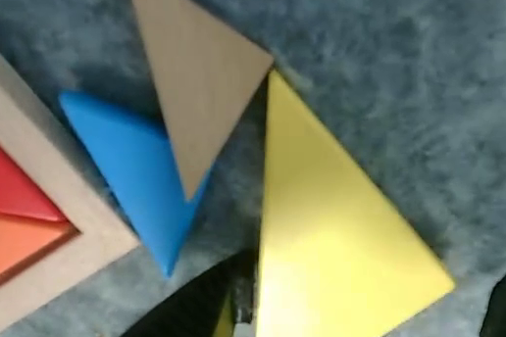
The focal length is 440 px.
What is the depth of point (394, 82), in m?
0.10
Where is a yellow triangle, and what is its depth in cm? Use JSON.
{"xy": [347, 271], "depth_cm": 10.9}
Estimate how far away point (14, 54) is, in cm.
9.6
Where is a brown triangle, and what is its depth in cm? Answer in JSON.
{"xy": [208, 70], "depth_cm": 8.8}
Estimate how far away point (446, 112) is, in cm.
10.3
